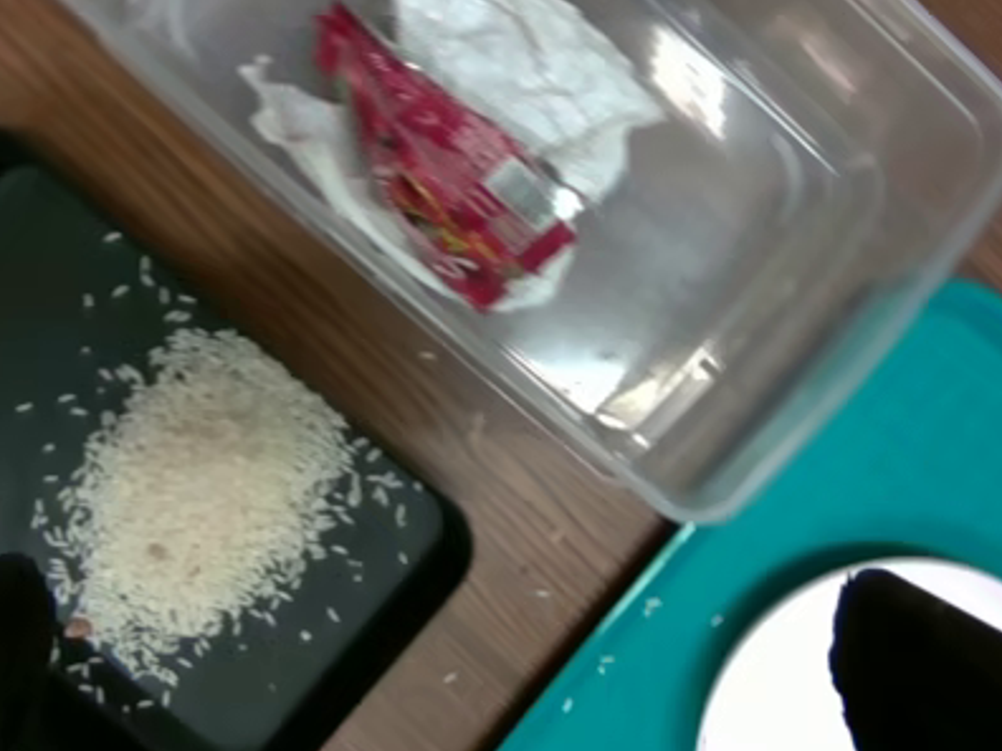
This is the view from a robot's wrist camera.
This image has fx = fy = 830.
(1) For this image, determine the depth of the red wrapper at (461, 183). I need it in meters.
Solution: I'd estimate 0.327 m.
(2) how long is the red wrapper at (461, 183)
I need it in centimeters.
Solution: 12.7 cm.
